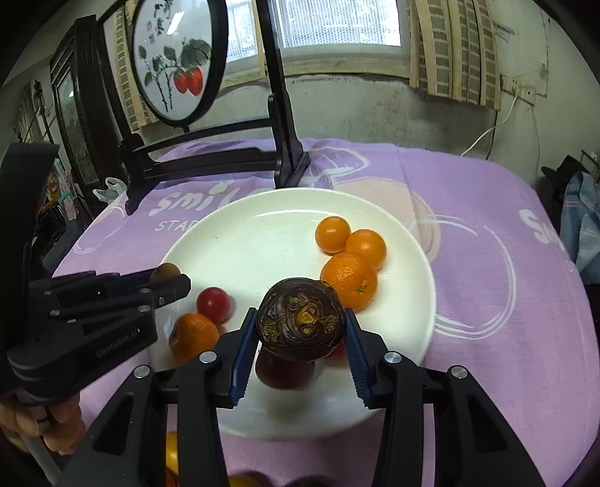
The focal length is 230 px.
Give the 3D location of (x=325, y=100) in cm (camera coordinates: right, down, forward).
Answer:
(9.4, -60.2, 75.1)

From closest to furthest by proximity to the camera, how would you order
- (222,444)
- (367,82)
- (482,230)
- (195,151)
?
(222,444) < (482,230) < (195,151) < (367,82)

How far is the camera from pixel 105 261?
0.28 meters

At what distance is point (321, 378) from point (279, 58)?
0.34 meters

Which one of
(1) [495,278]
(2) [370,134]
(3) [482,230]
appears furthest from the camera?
(2) [370,134]

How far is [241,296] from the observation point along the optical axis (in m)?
0.21

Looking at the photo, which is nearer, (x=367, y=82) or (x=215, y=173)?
(x=215, y=173)

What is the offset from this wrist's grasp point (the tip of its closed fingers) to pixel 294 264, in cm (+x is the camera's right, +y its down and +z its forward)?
(-0.8, -2.7, 10.0)

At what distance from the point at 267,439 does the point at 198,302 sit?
4.80 inches

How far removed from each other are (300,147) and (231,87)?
2.460 feet

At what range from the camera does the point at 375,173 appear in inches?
12.17

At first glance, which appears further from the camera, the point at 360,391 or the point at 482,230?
the point at 482,230

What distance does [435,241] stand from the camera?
0.706 ft

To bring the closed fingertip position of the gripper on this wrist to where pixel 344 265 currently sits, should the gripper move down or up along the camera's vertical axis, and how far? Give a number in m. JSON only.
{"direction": "up", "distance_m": 0.029}

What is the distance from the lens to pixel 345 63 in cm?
61.9

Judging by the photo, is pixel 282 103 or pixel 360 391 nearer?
pixel 360 391

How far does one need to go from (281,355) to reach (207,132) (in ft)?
1.11

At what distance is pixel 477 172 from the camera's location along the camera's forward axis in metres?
0.29

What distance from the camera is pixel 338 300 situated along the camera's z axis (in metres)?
0.12

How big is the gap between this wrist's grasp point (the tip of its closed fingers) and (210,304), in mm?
87

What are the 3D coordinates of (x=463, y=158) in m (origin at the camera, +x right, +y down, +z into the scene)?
(0.303, -0.182, 0.326)

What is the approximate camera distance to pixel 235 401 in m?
0.07

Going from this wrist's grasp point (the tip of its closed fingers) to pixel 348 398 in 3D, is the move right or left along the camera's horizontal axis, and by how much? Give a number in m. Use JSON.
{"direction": "right", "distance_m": 0.030}

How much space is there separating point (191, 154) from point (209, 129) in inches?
8.11

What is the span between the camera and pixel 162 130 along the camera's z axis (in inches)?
37.66

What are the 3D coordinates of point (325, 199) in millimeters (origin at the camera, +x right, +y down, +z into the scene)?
(28, -64, 260)

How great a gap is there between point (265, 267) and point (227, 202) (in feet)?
0.47
